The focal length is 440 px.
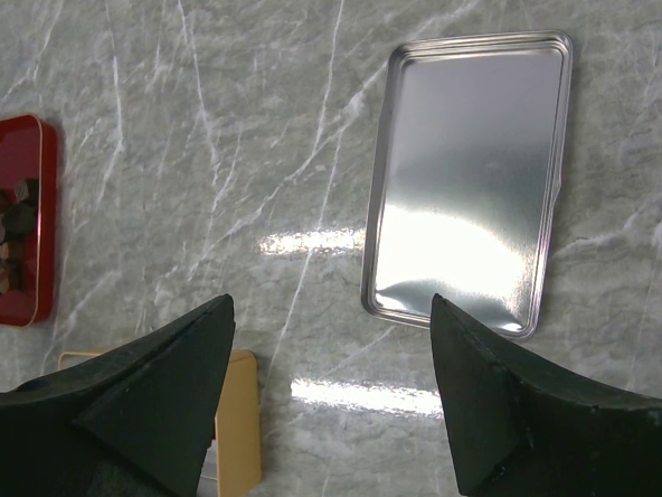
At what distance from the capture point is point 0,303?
0.544m

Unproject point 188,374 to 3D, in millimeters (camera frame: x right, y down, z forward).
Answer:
(-34, 30, 106)

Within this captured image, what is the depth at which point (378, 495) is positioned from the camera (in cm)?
31.5

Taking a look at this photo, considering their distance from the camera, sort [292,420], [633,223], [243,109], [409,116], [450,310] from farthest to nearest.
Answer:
[243,109]
[292,420]
[409,116]
[633,223]
[450,310]

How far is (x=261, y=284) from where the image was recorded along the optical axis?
1.211 ft

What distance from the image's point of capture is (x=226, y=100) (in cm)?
39.4

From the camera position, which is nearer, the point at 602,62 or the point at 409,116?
the point at 602,62

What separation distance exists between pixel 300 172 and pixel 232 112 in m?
0.092

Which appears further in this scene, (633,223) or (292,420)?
(292,420)

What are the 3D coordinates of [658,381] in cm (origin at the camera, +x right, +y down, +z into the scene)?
(18.6, 7.6, 24.1)

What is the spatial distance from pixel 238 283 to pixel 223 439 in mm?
124

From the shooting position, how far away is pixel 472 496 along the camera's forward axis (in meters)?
0.096

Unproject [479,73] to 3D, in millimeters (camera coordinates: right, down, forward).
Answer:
(100, -118, 292)

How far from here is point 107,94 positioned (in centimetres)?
46.8

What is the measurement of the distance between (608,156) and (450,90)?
11.0 cm

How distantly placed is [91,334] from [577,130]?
1.580 ft

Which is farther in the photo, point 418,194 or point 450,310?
point 418,194

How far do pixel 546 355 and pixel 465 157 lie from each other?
138 millimetres

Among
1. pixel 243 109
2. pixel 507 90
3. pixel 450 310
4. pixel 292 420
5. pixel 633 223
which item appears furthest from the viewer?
pixel 243 109

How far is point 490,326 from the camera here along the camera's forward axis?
0.282 metres

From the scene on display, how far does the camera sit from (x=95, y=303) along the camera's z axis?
0.466 m

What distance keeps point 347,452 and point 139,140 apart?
35.1cm

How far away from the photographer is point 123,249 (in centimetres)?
44.9
